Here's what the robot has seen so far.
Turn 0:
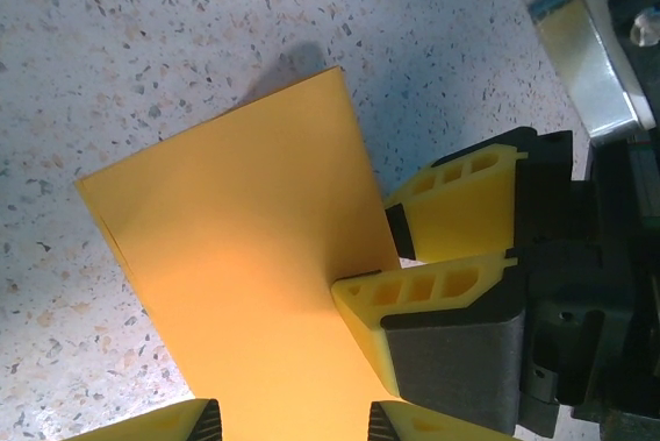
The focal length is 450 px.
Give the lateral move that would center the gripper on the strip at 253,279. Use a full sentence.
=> Lining my fingers up with the strip at 253,279 takes a sideways move of 14 mm to the left.
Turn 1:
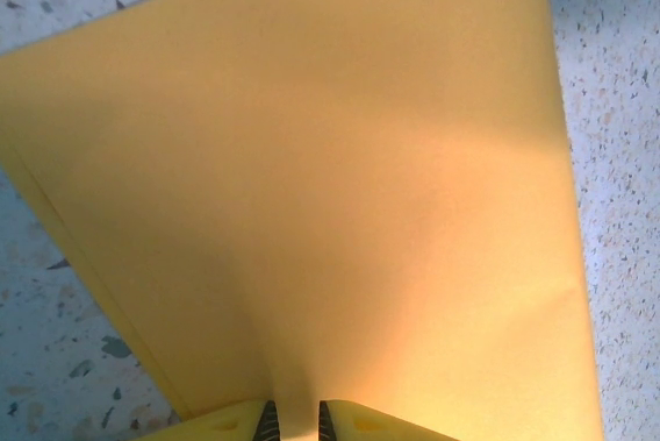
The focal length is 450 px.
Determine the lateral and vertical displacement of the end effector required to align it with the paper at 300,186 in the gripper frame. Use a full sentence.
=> Depth aside, aligning with the paper at 300,186 needs a move of 1 mm to the right and 46 mm up.
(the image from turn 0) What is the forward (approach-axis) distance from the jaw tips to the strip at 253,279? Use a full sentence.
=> The approach depth from the fingertips to the strip at 253,279 is about 66 mm.
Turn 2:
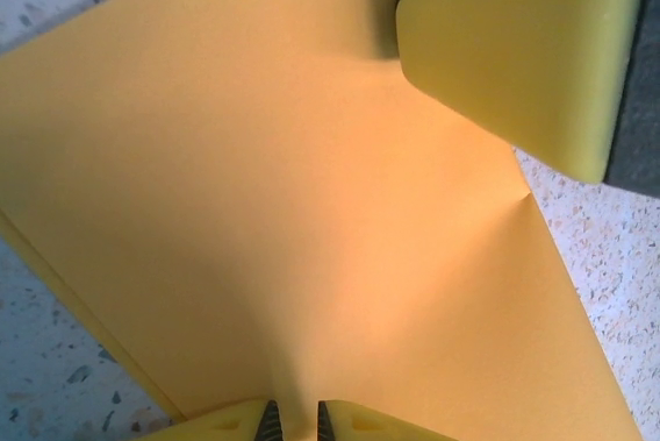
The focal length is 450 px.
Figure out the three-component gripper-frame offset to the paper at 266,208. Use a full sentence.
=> Along the gripper's own axes, the paper at 266,208 is offset from the fingertips by 5 mm to the left, 44 mm up and 8 mm forward.
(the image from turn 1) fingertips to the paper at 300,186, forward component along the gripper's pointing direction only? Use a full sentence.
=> The remaining forward travel before the fingers are even with the paper at 300,186 is 12 mm.
